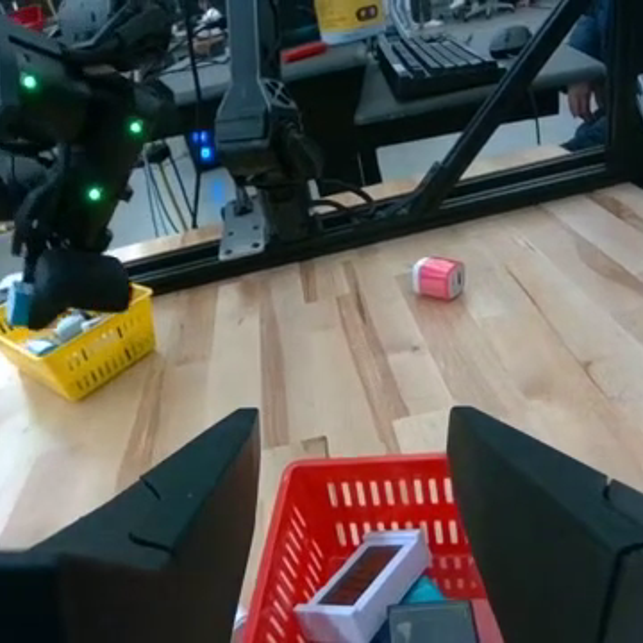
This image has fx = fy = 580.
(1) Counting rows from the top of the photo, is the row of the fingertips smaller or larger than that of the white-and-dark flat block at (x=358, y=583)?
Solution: smaller
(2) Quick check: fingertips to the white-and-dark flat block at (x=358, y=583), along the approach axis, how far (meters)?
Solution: 0.100 m
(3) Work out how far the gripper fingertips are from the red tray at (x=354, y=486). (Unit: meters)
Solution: 0.178 m
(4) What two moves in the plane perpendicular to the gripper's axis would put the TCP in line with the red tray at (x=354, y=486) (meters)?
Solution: 0.013 m right, 0.111 m down
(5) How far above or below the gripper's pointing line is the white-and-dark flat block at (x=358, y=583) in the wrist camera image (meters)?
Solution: 0.134 m down
